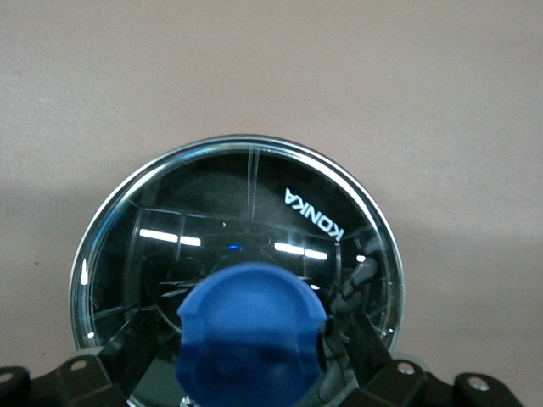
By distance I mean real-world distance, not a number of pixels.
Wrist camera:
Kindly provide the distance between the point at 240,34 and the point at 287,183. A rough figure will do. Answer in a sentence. The point at 240,34 and the point at 287,183 are 14 cm apart.
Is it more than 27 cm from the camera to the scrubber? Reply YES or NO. No scrubber in view, so I can't say.
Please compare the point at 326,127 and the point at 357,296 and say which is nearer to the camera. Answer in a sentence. The point at 326,127 and the point at 357,296 differ in depth, and the closer of them is the point at 357,296.
